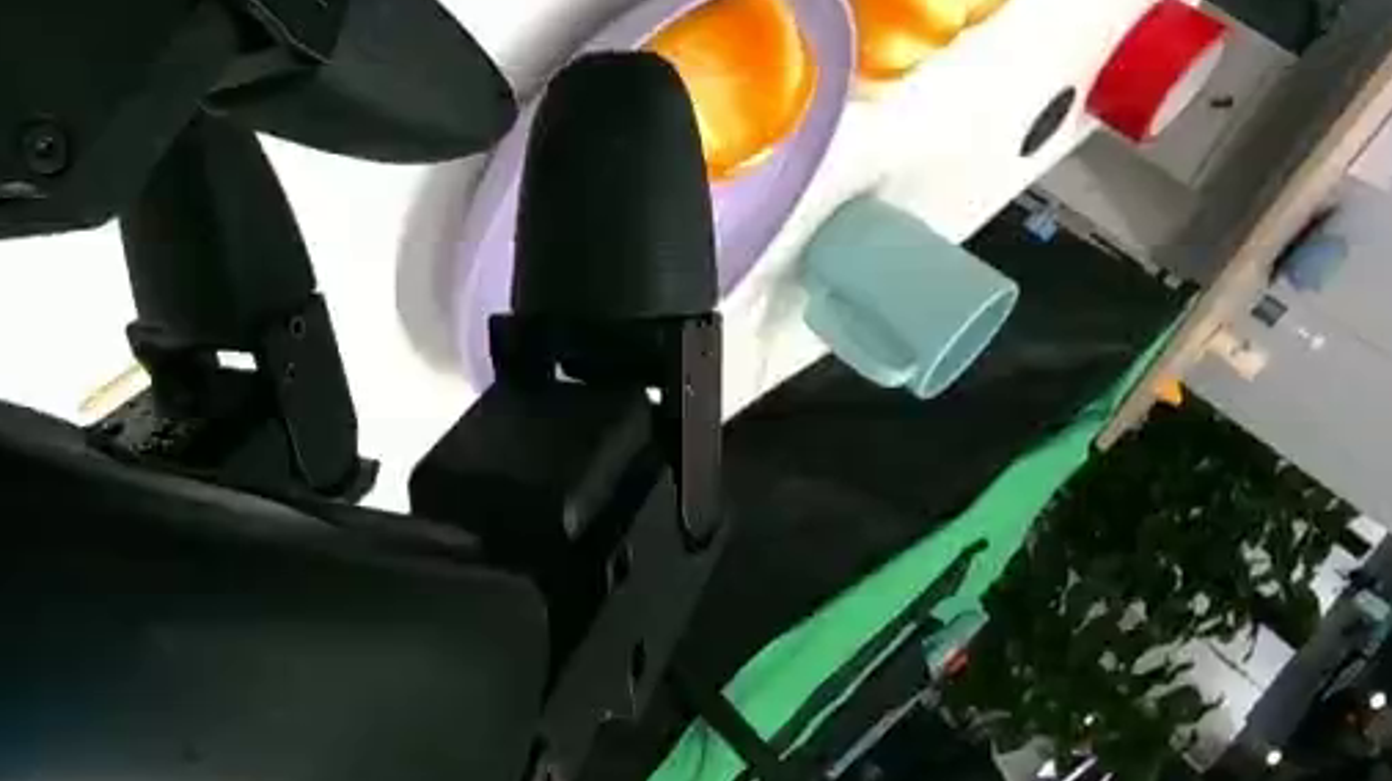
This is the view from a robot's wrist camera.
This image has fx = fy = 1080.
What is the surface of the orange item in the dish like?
It looks smooth and glossy, with bright highlights.
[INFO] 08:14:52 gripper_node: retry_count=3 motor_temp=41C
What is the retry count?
3 retries
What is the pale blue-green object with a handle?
Mug
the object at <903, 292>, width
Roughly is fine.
5 inches
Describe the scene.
Black gripper fingers reach over a white tabletop holding a purple dish with something shiny and orange in it. Other items sit nearby on the table, including a pale blue-green cup and a red object. Beyond the table are dark and green fabric and a leafy plant, and the view is tilted.
